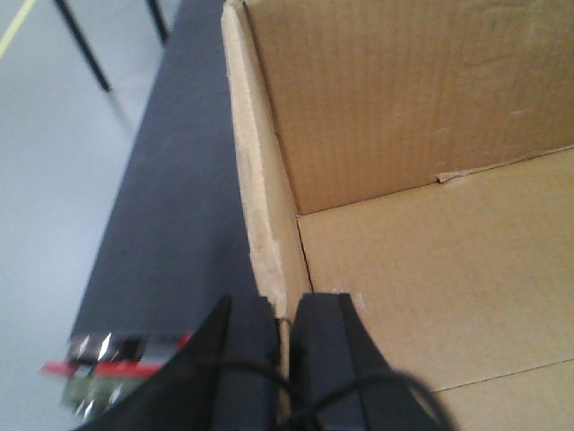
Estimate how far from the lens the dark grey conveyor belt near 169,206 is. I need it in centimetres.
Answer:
Approx. 54.5cm.
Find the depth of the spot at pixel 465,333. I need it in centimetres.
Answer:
Approx. 28.0cm.
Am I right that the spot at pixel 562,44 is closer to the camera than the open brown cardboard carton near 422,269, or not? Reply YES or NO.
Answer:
YES.
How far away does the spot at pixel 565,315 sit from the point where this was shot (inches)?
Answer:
Approx. 10.9in.
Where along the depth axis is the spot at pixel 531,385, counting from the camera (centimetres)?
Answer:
Approx. 25.6cm.
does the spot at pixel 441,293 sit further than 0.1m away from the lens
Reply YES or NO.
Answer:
YES.
